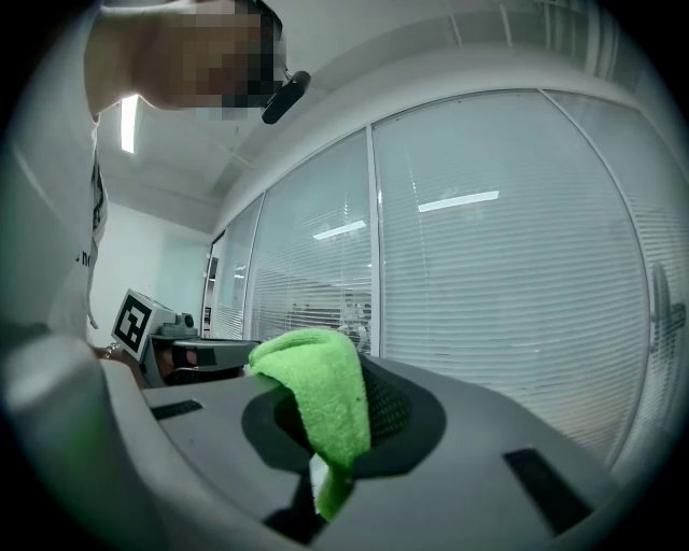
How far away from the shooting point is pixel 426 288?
1.632 ft

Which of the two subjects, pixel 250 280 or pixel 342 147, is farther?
pixel 250 280

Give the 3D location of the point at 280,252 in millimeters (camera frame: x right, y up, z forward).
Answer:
(-428, 153, 995)

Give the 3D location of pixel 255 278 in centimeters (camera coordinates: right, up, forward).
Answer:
(-68.7, -1.5, 113.1)

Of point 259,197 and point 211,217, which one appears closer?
point 259,197

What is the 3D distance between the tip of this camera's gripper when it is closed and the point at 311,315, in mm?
680

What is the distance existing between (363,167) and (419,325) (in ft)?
2.551

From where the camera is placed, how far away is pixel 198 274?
2.244 meters

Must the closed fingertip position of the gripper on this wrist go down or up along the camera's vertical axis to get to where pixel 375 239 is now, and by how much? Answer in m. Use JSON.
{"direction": "up", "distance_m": 0.197}

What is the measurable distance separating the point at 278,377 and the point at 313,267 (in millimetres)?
753

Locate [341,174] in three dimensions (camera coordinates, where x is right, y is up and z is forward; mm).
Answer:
(-30, 563, 820)

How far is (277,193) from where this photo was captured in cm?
120.5

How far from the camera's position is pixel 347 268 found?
2.254 feet

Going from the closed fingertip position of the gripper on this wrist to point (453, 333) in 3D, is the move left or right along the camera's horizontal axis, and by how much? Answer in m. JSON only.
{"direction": "right", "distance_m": 0.330}

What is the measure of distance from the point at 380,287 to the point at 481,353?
389 millimetres

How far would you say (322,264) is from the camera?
77.3 centimetres

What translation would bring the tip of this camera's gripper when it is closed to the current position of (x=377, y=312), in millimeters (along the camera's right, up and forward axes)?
(113, -76, 455)

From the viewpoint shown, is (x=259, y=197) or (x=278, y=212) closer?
(x=278, y=212)

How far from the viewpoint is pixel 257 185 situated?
1.507 metres

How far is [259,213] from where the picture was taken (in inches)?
50.46

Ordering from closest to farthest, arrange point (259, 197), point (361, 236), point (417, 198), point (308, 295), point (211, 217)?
point (417, 198) < point (361, 236) < point (308, 295) < point (259, 197) < point (211, 217)

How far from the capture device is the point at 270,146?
1.636m

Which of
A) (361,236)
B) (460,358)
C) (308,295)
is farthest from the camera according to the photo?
(308,295)

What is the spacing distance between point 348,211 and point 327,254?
0.228m

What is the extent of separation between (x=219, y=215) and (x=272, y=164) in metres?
1.839

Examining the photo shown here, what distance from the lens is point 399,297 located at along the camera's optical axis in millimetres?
543

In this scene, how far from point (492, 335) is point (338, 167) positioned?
3.451 feet
